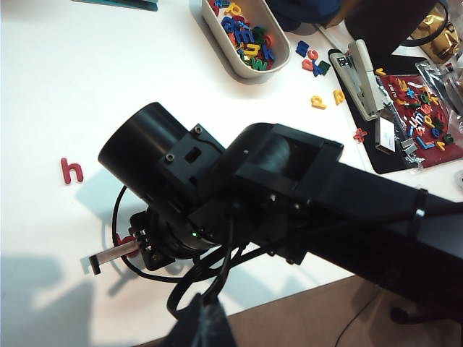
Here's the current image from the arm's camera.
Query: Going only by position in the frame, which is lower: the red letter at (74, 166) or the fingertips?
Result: the fingertips
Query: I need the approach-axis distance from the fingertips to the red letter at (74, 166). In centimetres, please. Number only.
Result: 29
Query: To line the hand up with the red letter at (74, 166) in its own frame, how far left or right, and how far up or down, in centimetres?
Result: left 19 and down 11
